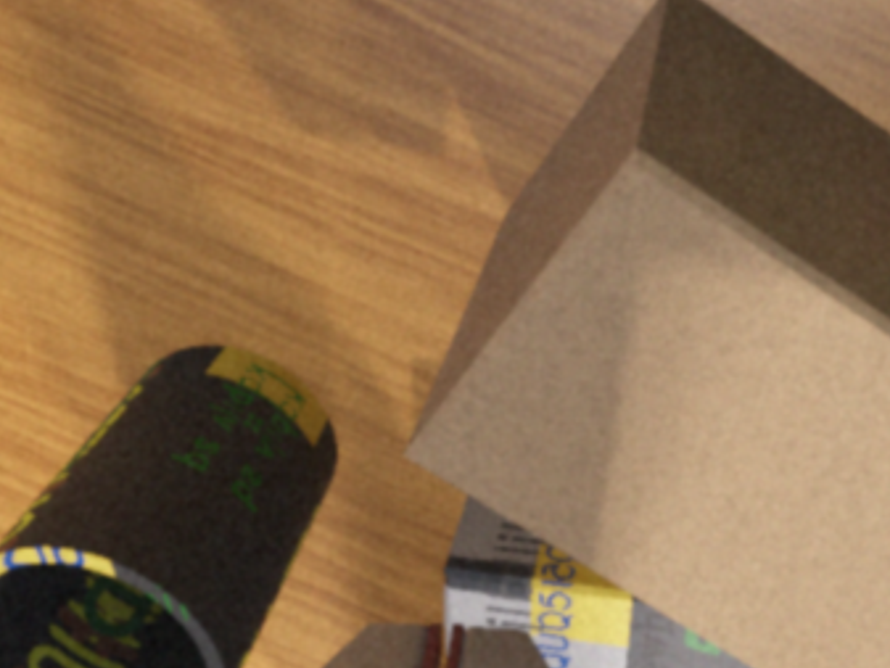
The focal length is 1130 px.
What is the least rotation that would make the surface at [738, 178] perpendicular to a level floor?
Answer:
0°.
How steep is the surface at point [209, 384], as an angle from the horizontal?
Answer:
89°.
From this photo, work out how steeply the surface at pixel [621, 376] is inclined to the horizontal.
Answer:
0°.
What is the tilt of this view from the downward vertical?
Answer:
33°.
